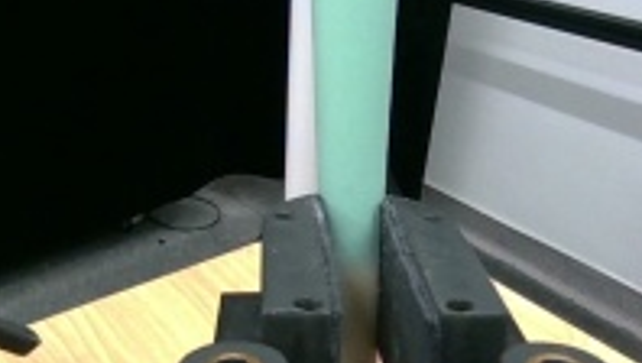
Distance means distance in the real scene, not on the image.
What is the distance between point (231, 37) and point (526, 121), measured point to point? Answer in a sentence.
The distance separating point (231, 37) and point (526, 121) is roughly 74.8 cm.
Hey, which is nearer the camera, the handle at (351, 17) or point (611, 82)? Answer in a sentence.
Looking at the handle at (351, 17) and point (611, 82), what sits nearer the lens is the handle at (351, 17).
Is point (345, 212) or point (611, 225) the nearer one? Answer in a sentence.
In this photo, of point (345, 212) and point (611, 225), the one closer to the camera is point (345, 212).
Could you estimate how far point (377, 293) is from the camera? Answer in a sentence.
Point (377, 293) lies at roughly 10.6 cm from the camera.
What distance is point (231, 37) from the camera at? Answer in a sentence.
The distance from the camera to point (231, 37) is 173.7 cm.
please estimate depth for point (286, 218)
Answer in a sentence.
The camera depth at point (286, 218) is 9.7 cm.
